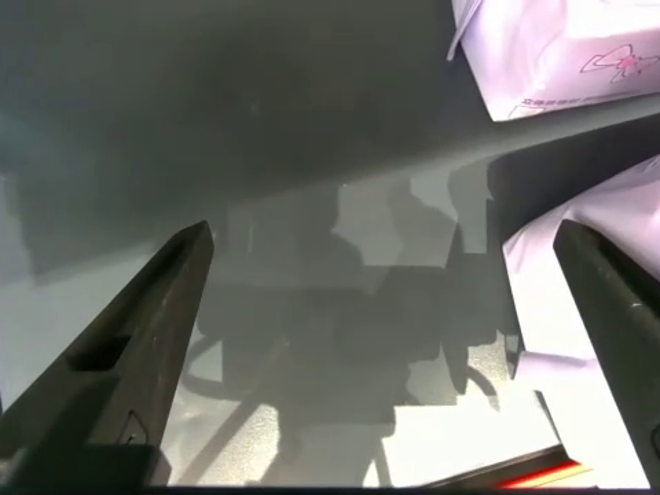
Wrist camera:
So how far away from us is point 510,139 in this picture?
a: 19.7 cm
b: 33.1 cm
a
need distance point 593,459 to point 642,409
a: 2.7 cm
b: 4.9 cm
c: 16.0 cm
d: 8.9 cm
d
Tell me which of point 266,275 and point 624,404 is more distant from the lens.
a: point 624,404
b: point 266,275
b
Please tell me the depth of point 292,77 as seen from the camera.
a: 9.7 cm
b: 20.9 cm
b
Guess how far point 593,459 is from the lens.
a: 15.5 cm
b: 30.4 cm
a
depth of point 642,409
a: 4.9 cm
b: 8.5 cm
b
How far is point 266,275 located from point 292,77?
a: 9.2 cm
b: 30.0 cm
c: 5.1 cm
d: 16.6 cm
a
